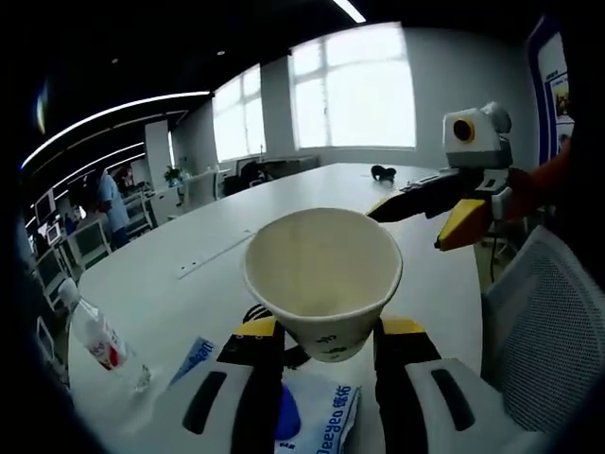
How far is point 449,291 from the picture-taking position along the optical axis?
28.3cm

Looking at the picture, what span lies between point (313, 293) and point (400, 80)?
260.1 centimetres

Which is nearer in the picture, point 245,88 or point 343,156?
point 343,156

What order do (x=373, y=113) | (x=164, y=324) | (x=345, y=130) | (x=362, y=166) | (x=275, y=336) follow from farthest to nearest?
(x=345, y=130)
(x=373, y=113)
(x=362, y=166)
(x=164, y=324)
(x=275, y=336)

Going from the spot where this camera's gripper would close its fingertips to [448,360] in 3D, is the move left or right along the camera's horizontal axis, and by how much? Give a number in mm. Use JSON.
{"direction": "right", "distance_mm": 51}

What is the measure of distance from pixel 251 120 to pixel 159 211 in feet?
7.28

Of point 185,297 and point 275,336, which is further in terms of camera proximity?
point 185,297

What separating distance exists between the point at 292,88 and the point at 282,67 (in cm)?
47.0

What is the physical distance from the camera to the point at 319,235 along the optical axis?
4.59 inches

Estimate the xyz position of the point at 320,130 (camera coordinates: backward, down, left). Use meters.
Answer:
(-2.521, -1.414, 0.015)

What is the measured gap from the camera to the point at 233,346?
2.94 inches

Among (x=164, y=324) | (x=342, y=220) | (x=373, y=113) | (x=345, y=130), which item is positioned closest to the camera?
(x=342, y=220)

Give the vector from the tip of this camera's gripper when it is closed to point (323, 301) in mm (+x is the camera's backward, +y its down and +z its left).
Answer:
(-3, -6, -4)

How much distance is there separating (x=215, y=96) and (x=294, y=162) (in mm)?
3111

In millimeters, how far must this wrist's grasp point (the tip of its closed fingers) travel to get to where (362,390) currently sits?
137

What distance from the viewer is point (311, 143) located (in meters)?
2.67

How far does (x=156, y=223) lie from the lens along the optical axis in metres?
2.15

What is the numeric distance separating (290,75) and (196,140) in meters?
3.36

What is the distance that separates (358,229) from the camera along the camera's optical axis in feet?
0.35

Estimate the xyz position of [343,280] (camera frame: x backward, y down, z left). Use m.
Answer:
(-0.120, 0.029, -0.013)

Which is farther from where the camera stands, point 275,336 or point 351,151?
point 351,151

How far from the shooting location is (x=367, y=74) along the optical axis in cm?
187.0

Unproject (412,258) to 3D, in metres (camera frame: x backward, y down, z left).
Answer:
(-0.386, 0.053, -0.189)

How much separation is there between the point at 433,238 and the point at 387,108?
219.1cm

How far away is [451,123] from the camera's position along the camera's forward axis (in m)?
0.15

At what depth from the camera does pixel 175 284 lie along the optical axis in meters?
0.35

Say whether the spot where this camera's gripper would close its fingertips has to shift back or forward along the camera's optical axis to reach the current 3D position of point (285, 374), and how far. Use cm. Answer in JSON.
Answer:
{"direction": "forward", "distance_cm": 6.2}
